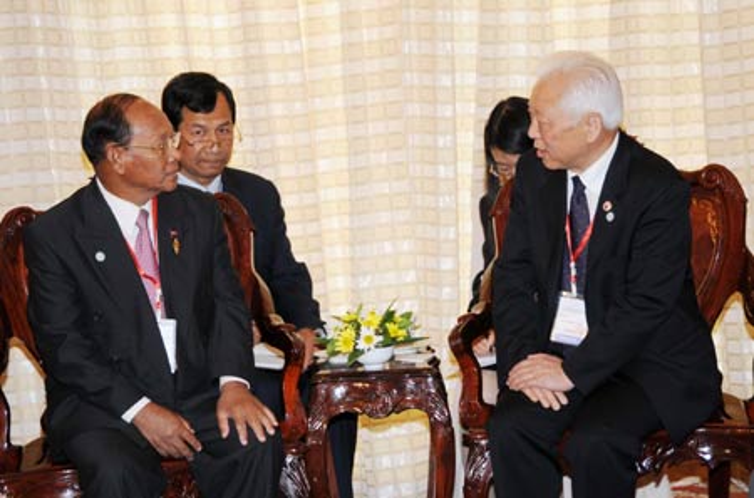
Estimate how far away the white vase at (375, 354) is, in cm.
468.8
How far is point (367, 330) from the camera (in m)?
4.74
